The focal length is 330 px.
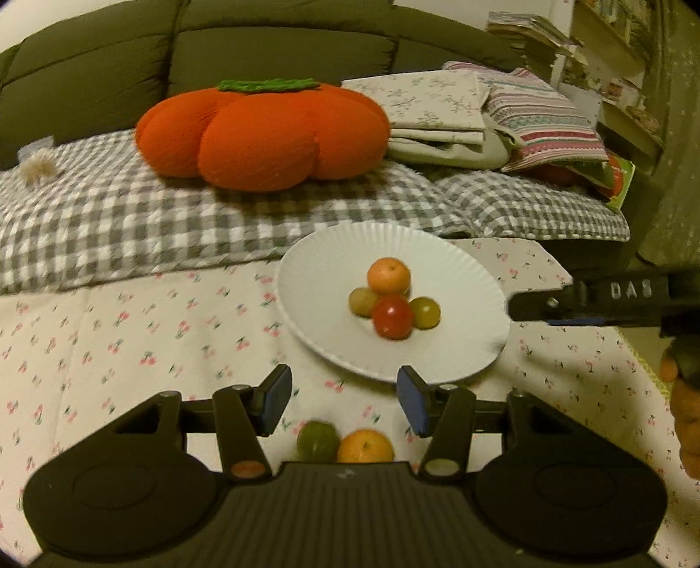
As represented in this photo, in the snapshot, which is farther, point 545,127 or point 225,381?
point 545,127

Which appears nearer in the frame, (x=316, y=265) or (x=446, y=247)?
(x=316, y=265)

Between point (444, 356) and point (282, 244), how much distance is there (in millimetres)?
202

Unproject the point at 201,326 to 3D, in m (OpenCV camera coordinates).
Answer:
(-0.130, 0.037, 0.267)

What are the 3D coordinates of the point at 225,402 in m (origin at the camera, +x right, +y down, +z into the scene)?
(-0.037, 0.035, 0.088)

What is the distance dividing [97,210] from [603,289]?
1.499 ft

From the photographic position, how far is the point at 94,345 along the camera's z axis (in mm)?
230

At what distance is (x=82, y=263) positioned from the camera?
0.269 metres

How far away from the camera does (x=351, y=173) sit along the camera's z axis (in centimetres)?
38.2

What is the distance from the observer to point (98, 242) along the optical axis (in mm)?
279

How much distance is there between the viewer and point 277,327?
0.281 meters

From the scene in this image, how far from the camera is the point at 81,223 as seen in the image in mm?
277

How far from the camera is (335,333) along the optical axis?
0.850ft

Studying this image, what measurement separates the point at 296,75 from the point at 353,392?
0.752 metres

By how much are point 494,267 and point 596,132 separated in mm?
565

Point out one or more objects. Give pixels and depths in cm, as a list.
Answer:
- green tomato (316,441): 18.7 cm
- cherry-print cloth (128,334): 24.8 cm
- big orange pumpkin-shaped cushion (265,135): 30.4 cm
- grey checked blanket (128,219): 29.8 cm
- dark green sofa (128,73): 54.1 cm
- red tomato (393,316): 27.0 cm

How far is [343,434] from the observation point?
0.213m

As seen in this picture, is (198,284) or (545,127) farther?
(545,127)
